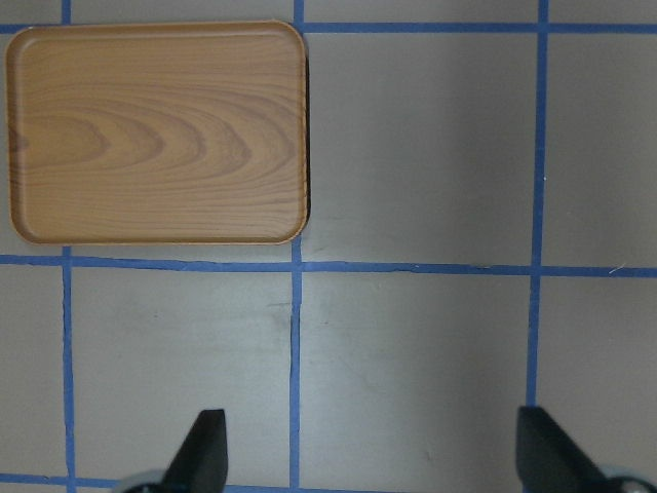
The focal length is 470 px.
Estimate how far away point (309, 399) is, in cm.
49.7
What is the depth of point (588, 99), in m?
0.469
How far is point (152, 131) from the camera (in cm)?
48.7
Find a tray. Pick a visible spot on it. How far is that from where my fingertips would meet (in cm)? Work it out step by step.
Where the fingertips would meet: at (368, 418), depth: about 16.0 cm
Tray: at (156, 133), depth: about 48.7 cm
Ahead = object depth - fingertip depth = 48.7 - 16.0 = 32.7 cm
Right of the fingertips: about -19.3 cm
Down from the fingertips: about -17.4 cm
Straight-line distance = sqrt(ahead^2 + right^2 + down^2) = sqrt(32.7^2 + (-19.3)^2 + (-17.4)^2) = 41.8 cm
